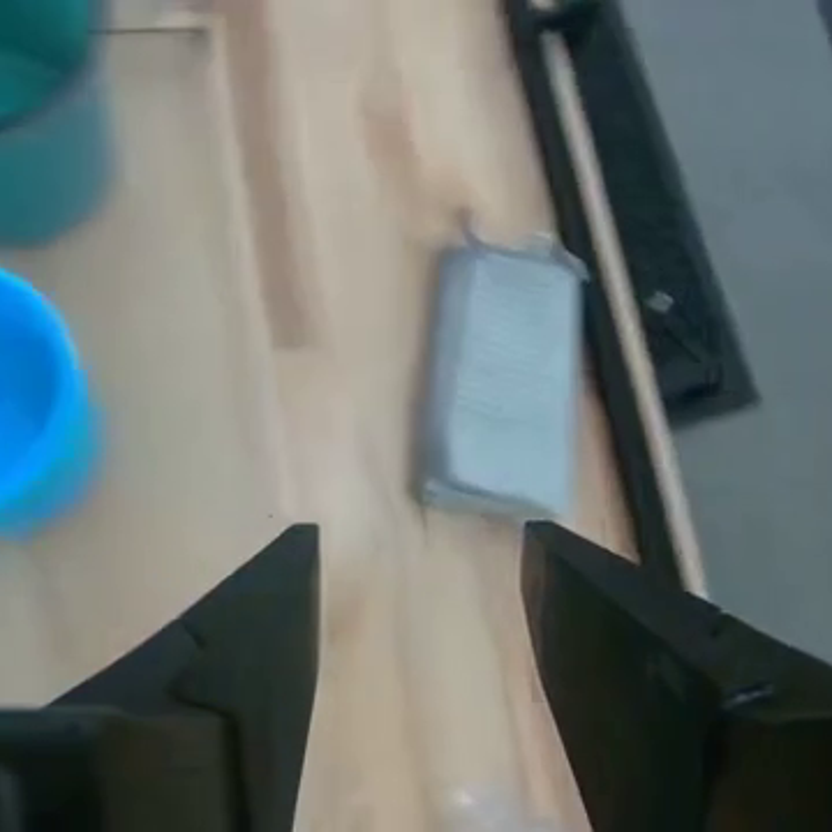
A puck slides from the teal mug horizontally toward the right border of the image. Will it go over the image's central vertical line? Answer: yes
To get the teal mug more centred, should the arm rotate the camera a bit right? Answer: no
